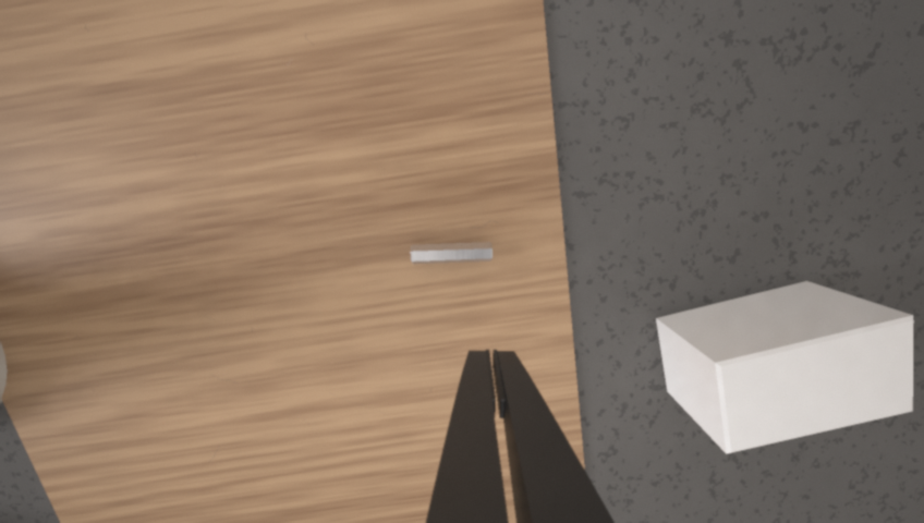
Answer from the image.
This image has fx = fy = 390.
Let me know the depth of the driver bit @ (x=451, y=253).
168 mm
Let me know the depth of the block @ (x=787, y=364).
141 mm
Let me know the depth of point (x=517, y=235).
174 mm
Let me know the depth of point (x=45, y=336).
182 mm
Let me know the depth of point (x=839, y=296).
162 mm
